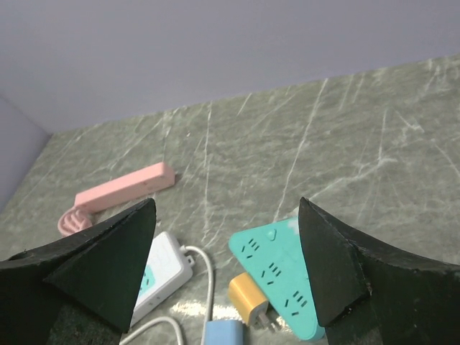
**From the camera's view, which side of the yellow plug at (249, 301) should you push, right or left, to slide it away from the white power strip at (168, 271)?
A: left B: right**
A: left

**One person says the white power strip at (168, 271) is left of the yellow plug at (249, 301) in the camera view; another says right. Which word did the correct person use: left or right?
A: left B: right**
A: left

